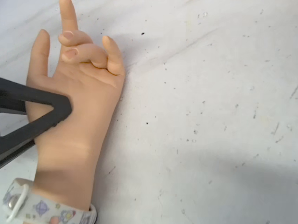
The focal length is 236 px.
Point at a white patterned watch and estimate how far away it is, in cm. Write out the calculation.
Location: (55, 215)
Opposite edges: (4, 197), (96, 217)
Apparent size = √((96 - 4)² + (217 - 197)²) = 94 px
Real size ≈ 6.7 cm
Distance = focal length · real size / apparent size = 236 · 6.7 / 94 = 16.8 cm
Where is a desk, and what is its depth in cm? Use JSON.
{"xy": [230, 121], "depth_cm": 17.7}
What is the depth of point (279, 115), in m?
0.163
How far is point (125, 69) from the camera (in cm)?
24.9
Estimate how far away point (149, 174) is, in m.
0.190
